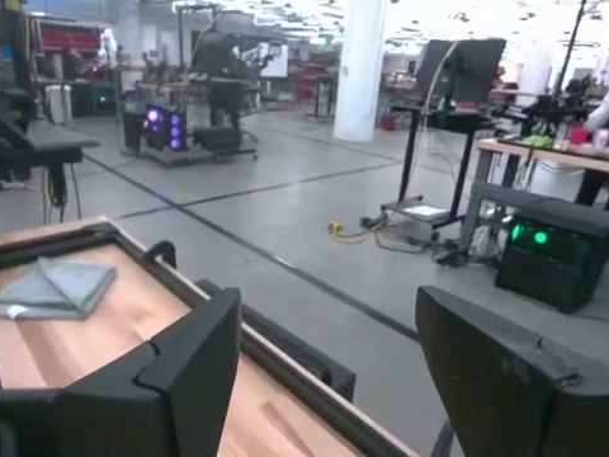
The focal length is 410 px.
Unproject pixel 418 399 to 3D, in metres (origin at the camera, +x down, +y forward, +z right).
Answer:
(0.684, 1.658, 0.453)

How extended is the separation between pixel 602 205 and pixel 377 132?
13.831 feet

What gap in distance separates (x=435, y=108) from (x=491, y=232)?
0.946m

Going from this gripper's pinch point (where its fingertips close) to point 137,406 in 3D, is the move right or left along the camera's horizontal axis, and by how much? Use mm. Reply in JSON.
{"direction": "left", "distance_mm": 27}

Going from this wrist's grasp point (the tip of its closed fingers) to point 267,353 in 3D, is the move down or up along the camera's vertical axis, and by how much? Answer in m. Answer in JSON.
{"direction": "down", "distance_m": 0.151}

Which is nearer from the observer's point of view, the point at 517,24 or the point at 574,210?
the point at 574,210

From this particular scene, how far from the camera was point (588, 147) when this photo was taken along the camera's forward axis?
8.036 ft

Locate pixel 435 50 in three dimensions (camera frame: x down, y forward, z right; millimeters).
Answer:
(-1325, 3089, 972)

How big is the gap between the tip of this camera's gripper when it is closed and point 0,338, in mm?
634

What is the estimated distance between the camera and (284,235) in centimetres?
307.6

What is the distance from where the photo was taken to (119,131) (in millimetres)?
5018

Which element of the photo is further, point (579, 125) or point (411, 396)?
point (579, 125)

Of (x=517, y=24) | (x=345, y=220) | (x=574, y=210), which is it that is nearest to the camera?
(x=574, y=210)

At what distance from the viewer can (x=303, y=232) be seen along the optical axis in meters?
3.151

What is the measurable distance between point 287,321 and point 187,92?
357.1 cm

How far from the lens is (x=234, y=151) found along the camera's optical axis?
5002 mm

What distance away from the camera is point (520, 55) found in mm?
3984

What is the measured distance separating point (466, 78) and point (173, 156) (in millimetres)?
3106

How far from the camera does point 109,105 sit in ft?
16.451

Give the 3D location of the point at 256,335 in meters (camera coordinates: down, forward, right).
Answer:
(0.154, 0.589, -0.069)

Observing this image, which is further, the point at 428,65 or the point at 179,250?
the point at 428,65

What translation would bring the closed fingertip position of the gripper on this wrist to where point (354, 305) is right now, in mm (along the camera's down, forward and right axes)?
(402, 2163, 266)

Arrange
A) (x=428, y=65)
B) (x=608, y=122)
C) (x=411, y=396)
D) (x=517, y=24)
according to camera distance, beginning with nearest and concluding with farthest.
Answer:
(x=411, y=396) → (x=608, y=122) → (x=428, y=65) → (x=517, y=24)

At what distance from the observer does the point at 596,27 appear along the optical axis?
3743 mm

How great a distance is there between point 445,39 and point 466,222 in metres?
1.355

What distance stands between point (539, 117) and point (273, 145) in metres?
3.541

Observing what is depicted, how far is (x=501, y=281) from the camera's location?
100.87 inches
